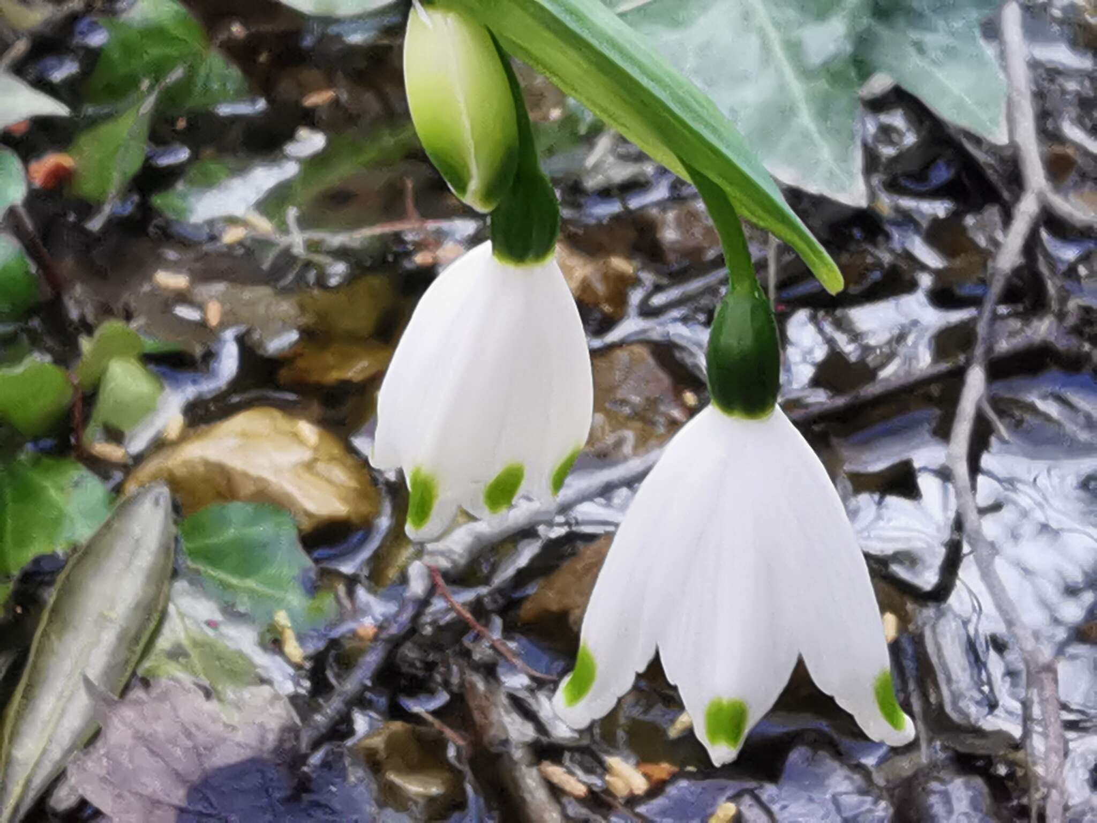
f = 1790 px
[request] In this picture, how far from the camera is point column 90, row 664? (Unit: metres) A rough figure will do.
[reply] It's 0.14 m away.
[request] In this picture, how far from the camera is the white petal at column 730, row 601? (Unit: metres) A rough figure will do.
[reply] It's 0.10 m away.
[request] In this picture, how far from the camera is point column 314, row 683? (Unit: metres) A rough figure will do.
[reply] It's 0.14 m away.
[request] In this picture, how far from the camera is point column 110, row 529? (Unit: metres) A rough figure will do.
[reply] It's 0.15 m away.
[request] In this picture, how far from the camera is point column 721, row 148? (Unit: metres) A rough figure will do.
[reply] It's 0.09 m away.
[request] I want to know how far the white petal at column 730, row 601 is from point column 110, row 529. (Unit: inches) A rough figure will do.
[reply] That's roughly 3 in.
